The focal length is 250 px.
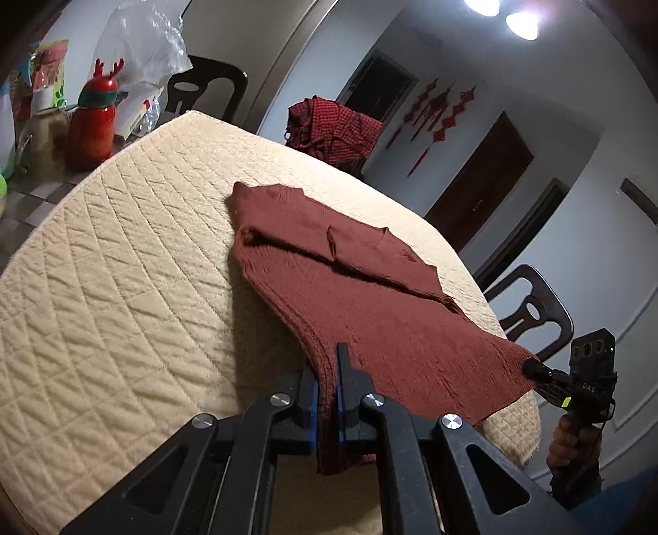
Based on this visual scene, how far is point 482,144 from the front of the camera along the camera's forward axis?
1.926 m

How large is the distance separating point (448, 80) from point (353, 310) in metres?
3.647

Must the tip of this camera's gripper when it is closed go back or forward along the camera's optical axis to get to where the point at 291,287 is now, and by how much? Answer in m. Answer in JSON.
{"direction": "forward", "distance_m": 0.083}

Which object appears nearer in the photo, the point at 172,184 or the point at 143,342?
the point at 143,342

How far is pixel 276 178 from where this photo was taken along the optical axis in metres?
0.436

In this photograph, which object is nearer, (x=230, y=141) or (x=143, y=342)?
(x=143, y=342)

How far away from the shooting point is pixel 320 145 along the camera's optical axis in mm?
1125

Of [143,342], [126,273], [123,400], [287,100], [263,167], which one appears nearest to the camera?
[123,400]

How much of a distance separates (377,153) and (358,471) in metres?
3.854

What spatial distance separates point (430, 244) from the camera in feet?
2.167

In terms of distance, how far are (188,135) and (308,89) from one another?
5.443 feet

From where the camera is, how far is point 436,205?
246.8cm

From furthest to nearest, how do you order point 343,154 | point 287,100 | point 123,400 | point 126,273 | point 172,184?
point 287,100, point 343,154, point 172,184, point 126,273, point 123,400

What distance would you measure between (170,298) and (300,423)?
155mm

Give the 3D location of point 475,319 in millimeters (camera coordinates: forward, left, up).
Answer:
(464, -320, -81)

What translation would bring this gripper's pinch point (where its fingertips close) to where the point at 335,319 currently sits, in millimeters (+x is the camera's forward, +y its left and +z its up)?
(78, -9, 3)

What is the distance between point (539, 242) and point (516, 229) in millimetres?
1534

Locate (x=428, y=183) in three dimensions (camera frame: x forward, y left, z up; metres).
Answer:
(2.483, -1.149, 1.084)

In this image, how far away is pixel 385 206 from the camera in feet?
2.207

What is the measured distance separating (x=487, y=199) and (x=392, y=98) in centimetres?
201.0

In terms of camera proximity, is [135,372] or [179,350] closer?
[135,372]

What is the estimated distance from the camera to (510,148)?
6.622ft

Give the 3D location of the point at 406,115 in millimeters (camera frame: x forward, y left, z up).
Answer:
(2894, -1167, 2363)

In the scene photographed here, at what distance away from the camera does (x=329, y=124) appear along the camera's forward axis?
1.068 meters

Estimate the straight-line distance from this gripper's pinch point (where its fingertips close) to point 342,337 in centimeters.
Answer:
6.6

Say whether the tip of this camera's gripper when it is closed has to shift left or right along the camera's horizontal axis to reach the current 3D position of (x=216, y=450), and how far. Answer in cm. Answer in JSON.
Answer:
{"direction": "left", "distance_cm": 3.3}

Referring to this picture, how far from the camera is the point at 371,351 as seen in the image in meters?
0.197
